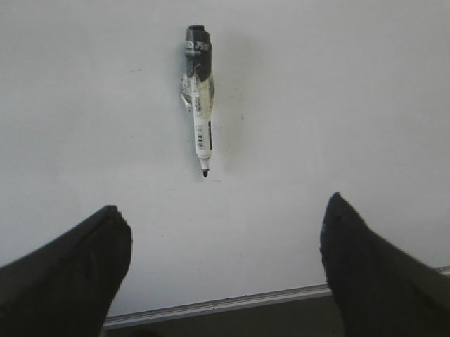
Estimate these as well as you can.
the marker offset from the jaw tips along pointing direction (metres) = 0.182
required lateral move for the marker = left
